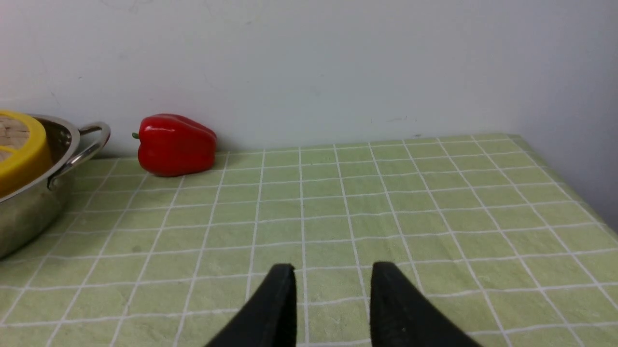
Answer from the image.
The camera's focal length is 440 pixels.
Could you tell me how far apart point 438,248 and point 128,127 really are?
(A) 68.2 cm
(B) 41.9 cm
(B)
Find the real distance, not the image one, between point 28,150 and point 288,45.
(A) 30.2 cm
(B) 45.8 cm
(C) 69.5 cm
(A)
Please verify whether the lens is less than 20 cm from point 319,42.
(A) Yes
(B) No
(B)
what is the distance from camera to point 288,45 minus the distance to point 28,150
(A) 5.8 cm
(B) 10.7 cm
(B)
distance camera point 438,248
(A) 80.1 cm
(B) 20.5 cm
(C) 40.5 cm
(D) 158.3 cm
(C)
